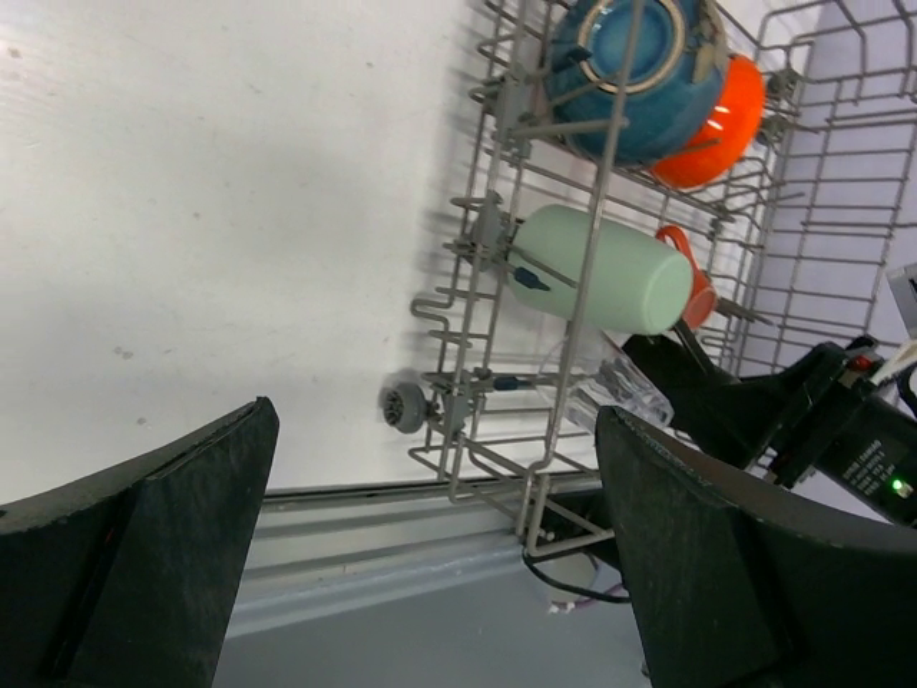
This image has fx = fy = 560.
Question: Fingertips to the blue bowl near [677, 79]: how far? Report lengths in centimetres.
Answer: 28.8

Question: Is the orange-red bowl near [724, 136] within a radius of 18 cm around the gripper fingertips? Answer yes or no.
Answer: no

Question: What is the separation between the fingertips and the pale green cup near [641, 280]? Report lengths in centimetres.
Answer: 22.4

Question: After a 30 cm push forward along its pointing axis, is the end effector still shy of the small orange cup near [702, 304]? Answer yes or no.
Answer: no

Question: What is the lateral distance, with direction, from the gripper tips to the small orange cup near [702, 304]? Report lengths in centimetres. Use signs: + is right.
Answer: 18.7

